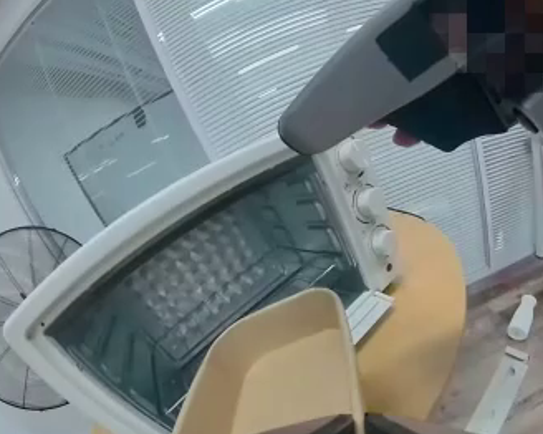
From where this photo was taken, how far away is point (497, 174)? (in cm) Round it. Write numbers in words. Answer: Ninety-one centimetres
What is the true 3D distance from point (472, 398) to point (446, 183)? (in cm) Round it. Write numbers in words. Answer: Ninety-four centimetres
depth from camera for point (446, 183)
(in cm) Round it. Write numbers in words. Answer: Ninety-seven centimetres
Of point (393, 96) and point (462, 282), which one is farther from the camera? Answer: Point (462, 282)
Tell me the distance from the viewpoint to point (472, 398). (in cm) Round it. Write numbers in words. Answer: Fifty-three centimetres
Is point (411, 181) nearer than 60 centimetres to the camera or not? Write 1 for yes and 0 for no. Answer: 0
